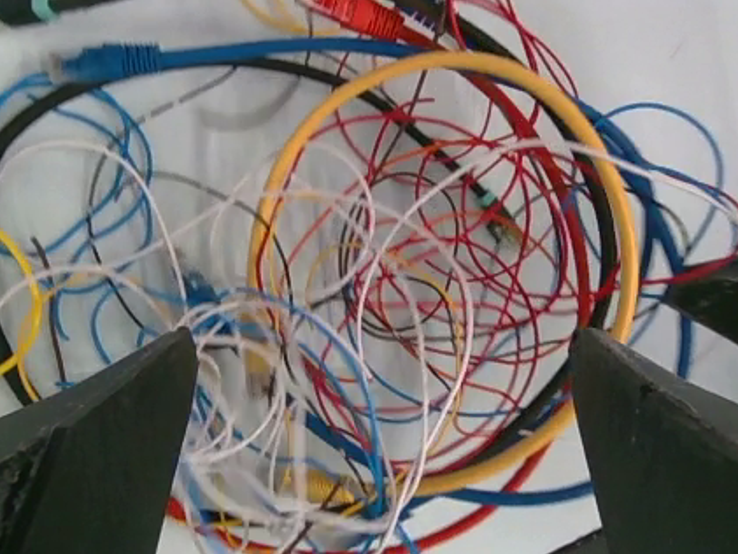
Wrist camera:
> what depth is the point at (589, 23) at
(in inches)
18.0 inches.
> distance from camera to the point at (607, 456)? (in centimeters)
12.4 centimeters.
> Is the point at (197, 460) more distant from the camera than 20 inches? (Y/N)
N.
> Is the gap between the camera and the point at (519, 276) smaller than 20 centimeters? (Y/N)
N.
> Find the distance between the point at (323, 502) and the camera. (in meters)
0.308 meters.
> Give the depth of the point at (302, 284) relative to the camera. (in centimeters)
33.1 centimeters.
